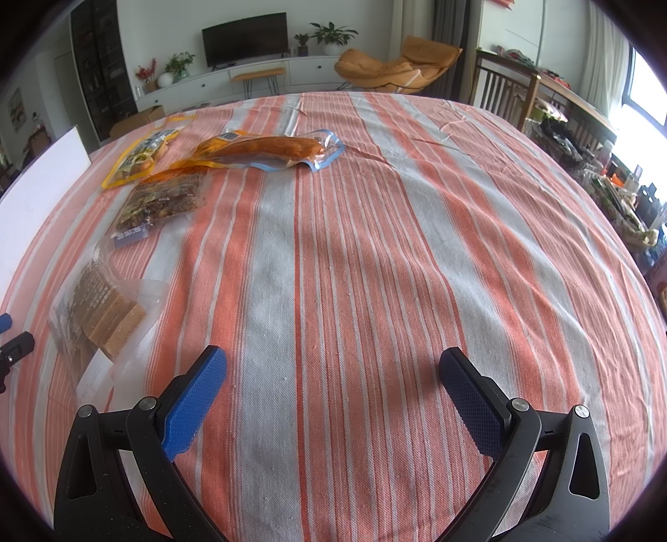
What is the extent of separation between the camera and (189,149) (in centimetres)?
24.7

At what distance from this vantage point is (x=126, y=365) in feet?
0.33

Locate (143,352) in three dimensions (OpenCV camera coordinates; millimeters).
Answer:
(-100, 41, 106)

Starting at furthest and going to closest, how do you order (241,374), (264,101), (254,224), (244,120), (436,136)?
(264,101)
(244,120)
(436,136)
(254,224)
(241,374)

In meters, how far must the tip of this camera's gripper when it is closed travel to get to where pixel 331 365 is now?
0.02

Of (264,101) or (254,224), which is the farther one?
(264,101)

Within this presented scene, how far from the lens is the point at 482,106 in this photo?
141.6cm

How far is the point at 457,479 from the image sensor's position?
2.83 inches

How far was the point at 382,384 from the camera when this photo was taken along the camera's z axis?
10.1 cm

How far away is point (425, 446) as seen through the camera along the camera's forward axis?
8.3 cm

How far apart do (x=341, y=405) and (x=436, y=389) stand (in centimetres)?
4.2

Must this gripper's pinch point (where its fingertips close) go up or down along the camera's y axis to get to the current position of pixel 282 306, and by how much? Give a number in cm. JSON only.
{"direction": "up", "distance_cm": 2.1}

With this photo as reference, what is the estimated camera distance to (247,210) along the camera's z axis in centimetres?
16.8

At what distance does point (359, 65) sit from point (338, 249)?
189.0 centimetres

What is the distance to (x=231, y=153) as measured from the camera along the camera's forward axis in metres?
0.20

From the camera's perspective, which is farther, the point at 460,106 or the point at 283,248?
the point at 460,106

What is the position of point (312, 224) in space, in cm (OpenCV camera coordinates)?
(-1.1, -3.1, 15.7)

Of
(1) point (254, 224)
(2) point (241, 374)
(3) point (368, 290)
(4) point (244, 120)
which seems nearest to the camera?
(2) point (241, 374)

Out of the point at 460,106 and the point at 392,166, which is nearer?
the point at 392,166

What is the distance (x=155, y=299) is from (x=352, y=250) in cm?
12.0

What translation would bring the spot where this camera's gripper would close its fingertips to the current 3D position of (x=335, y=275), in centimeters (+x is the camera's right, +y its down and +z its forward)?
(0.2, -3.6, 0.6)

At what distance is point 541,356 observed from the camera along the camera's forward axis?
0.329ft

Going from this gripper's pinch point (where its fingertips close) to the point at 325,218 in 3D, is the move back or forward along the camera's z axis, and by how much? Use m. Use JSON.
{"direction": "forward", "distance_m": 0.032}

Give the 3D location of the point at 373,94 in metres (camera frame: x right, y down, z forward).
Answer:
(0.076, -0.320, 0.369)

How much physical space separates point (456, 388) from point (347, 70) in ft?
5.95

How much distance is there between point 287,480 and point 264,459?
0.042 ft

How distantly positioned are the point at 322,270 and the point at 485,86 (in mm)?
2188
